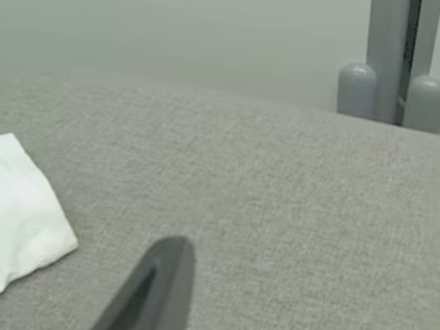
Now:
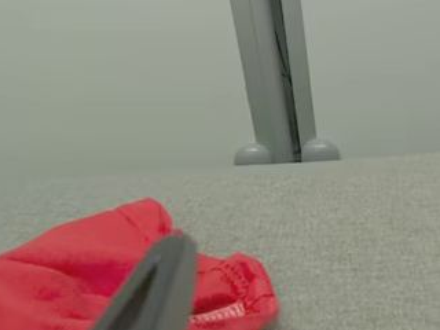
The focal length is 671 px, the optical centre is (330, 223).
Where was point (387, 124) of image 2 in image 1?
out of view
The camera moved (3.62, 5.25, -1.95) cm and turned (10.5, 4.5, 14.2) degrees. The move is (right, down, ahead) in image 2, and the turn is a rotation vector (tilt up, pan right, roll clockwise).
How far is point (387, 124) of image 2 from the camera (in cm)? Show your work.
In image 1: out of view, so can't triangulate
Depth ≈ 67.4 cm
